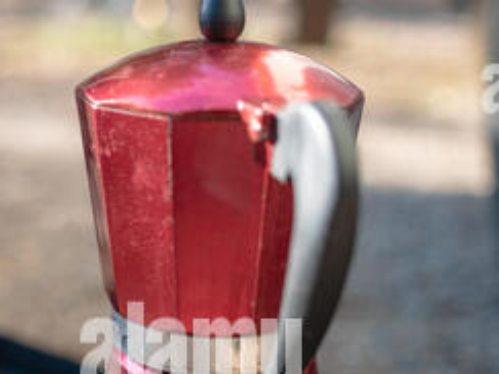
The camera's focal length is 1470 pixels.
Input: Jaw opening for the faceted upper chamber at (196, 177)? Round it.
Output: approx. 4 inches
